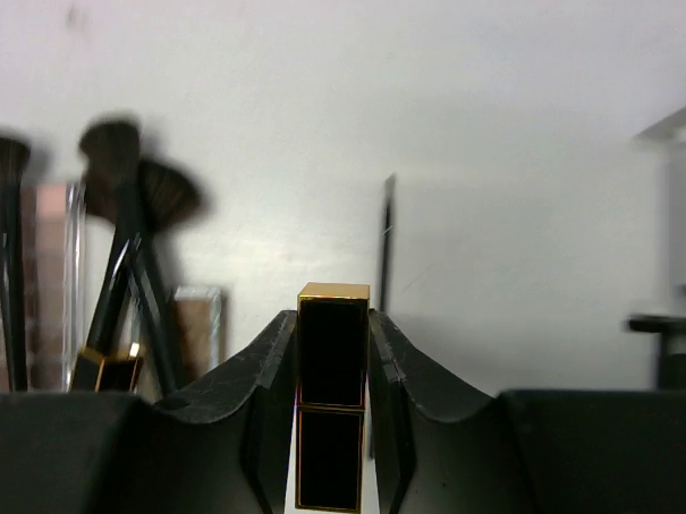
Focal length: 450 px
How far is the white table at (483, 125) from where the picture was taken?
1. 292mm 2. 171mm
1. 292mm
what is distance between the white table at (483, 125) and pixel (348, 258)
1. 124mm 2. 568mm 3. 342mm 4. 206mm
1. 124mm
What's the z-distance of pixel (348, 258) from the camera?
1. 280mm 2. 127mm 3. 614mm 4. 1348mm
1. 280mm
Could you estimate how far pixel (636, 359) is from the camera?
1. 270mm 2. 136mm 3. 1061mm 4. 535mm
1. 270mm
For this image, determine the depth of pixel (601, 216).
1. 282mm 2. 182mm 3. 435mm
1. 282mm
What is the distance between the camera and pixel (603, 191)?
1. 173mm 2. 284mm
2. 284mm
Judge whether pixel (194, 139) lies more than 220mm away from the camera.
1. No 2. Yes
2. Yes
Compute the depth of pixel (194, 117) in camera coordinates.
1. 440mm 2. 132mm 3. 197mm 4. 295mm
4. 295mm
